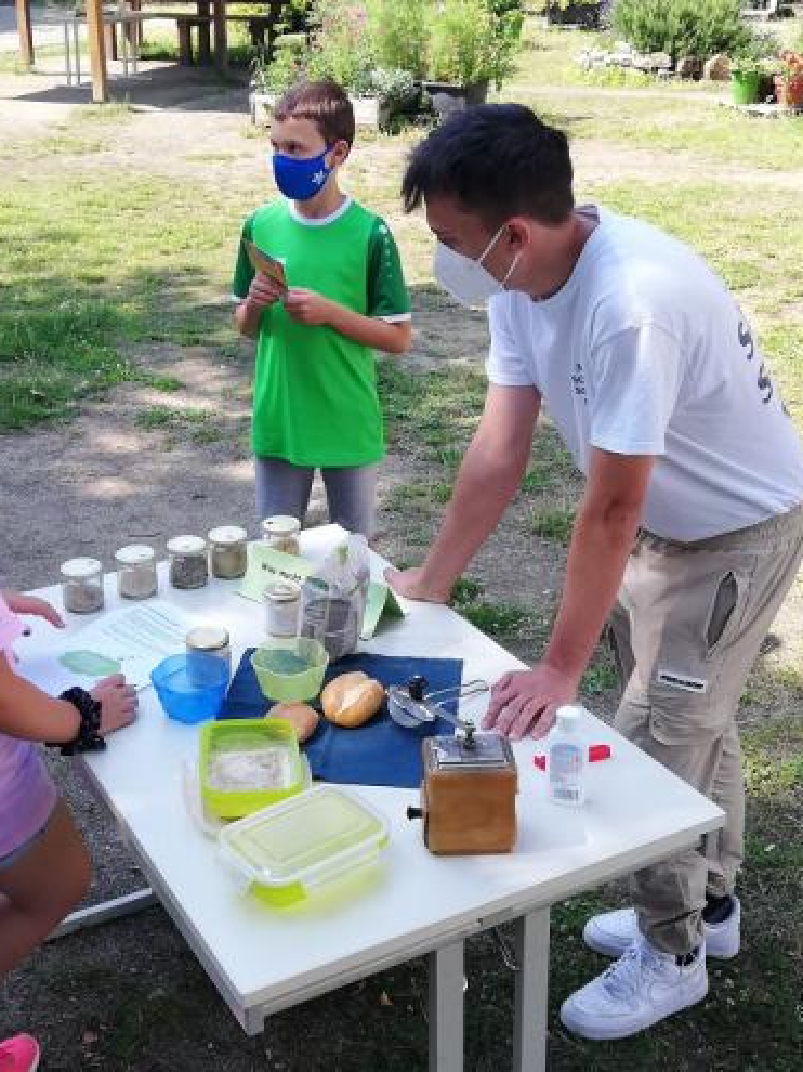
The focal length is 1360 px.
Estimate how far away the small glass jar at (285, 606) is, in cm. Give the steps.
Edges: (282, 581), (282, 639)
Real size ≈ 11.4 cm
Size in pixels = 639 - 581 = 58 px
Distance from the camera = focal length × real size / size in pixels = 1360 × 11.4 / 58 = 267.3 cm
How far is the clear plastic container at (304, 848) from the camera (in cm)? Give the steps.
Edges: (240, 886), (382, 820)
Real size ≈ 22.9 cm
Size in pixels = √((382 - 240)² + (886 - 820)²) = 157 px
Distance from the camera = focal length × real size / size in pixels = 1360 × 22.9 / 157 = 198.4 cm
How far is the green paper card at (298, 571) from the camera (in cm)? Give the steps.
Edges: (248, 565), (402, 616)
Real size ≈ 34.8 cm
Size in pixels = √((402 - 248)² + (616 - 565)²) = 162 px
Distance from the camera = focal length × real size / size in pixels = 1360 × 34.8 / 162 = 292.1 cm
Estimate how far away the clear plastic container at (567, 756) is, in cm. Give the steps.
Edges: (571, 704), (563, 806)
Real size ≈ 16.3 cm
Size in pixels = √((571 - 563)² + (806 - 704)²) = 102 px
Distance from the camera = focal length × real size / size in pixels = 1360 × 16.3 / 102 = 217.3 cm
